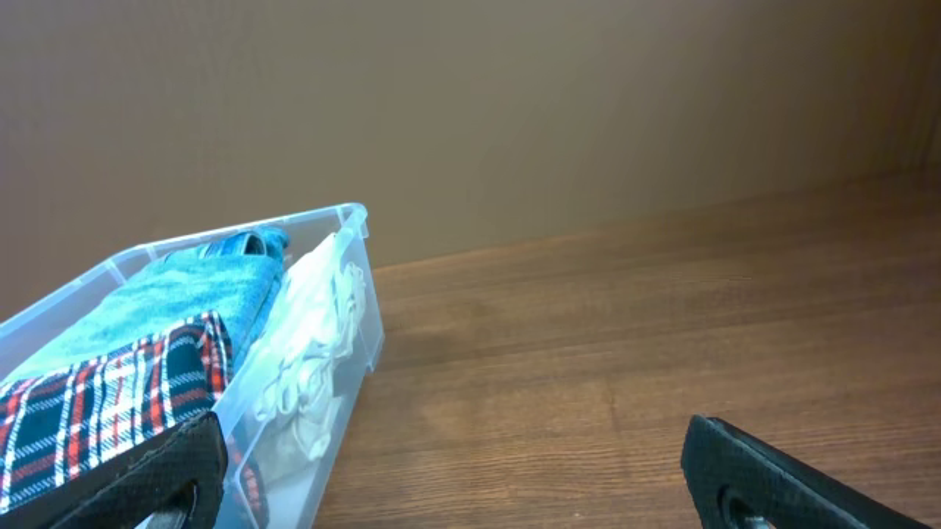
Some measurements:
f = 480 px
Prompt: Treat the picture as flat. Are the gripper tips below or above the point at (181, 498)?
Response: above

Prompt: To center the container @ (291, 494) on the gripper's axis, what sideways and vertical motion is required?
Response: 11 cm to the left, 17 cm down

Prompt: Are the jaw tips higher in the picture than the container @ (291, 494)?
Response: yes

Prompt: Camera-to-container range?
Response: 28 cm

